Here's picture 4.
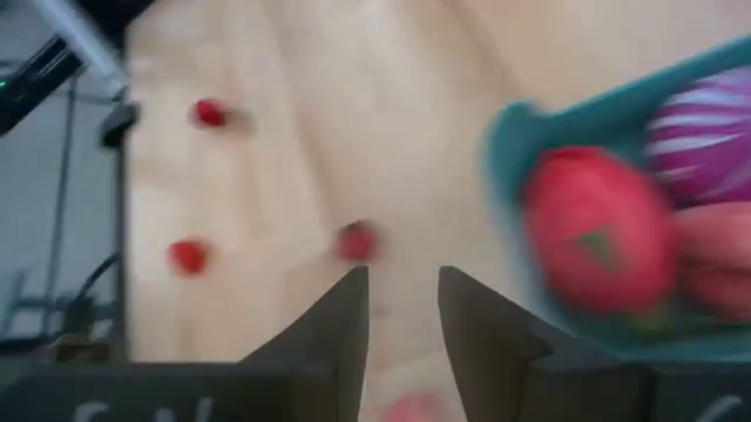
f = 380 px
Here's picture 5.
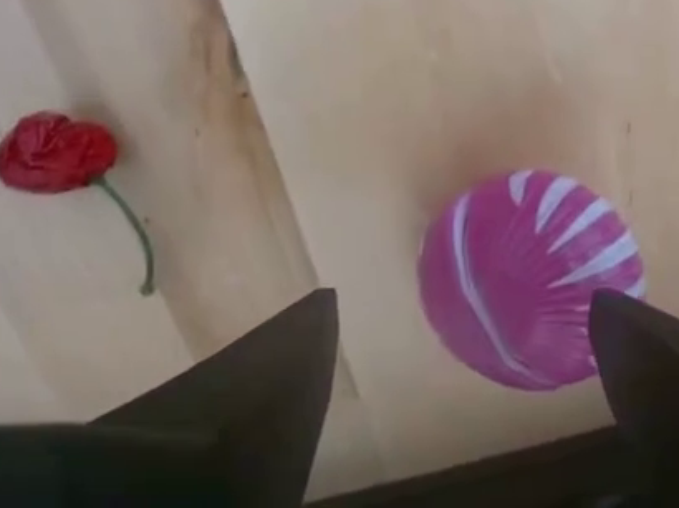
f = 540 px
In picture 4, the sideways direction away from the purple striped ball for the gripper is left.
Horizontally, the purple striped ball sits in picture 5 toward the right.
